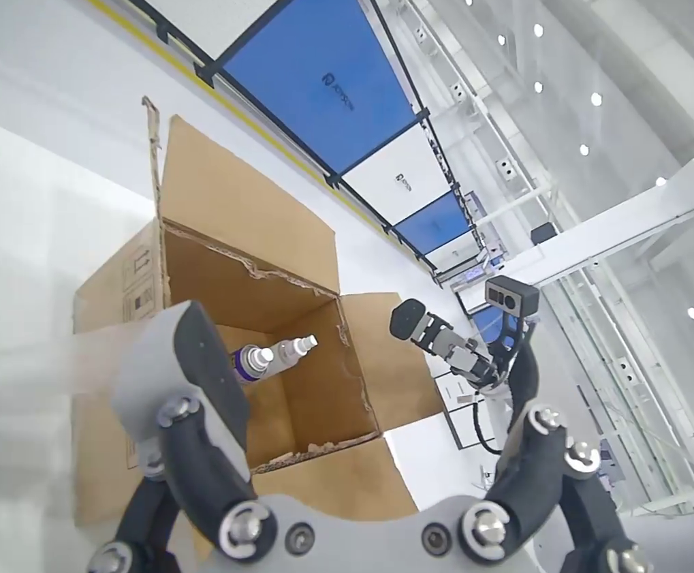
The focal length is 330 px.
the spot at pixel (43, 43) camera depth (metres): 1.3
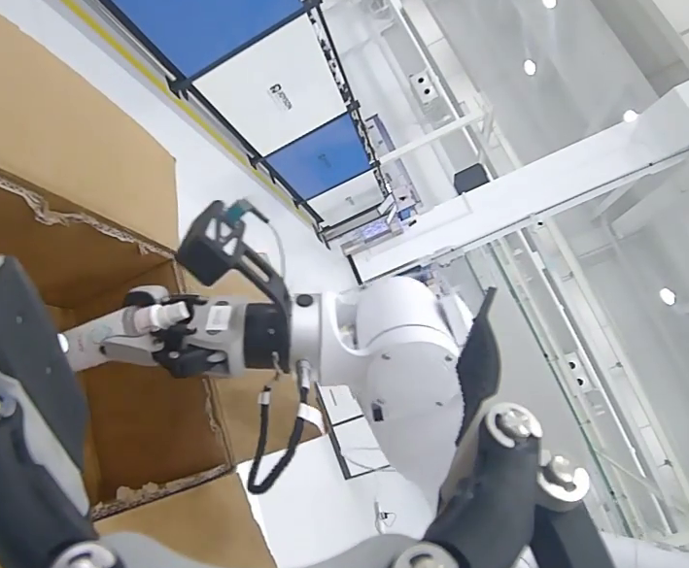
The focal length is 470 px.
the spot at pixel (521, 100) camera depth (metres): 6.2
